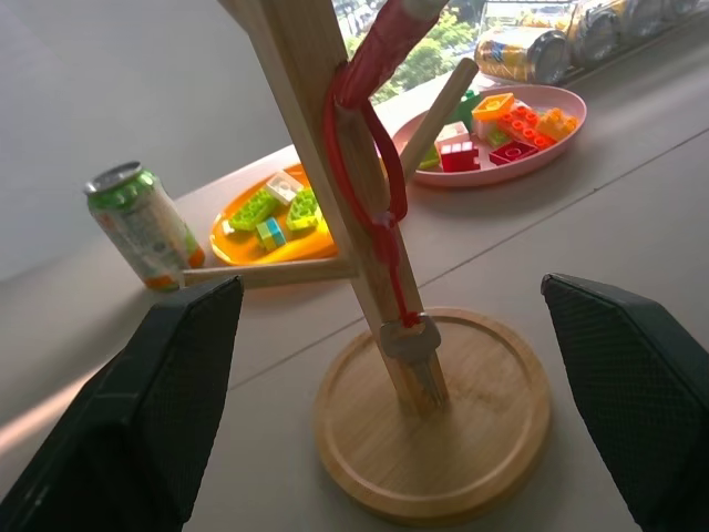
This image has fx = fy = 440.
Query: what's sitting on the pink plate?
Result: a bunch of colorful toy building bricks is on the pink plate.
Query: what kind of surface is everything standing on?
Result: it's all on a plain, pale surface with a thin seam line running across it.
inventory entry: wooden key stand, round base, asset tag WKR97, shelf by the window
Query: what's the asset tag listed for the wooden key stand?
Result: it's WKR97
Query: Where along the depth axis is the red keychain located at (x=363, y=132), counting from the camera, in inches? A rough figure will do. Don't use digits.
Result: six inches
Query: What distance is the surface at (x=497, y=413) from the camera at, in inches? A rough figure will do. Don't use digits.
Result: eight inches
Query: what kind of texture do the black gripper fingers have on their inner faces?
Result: they have a fine, mesh-like textured surface.
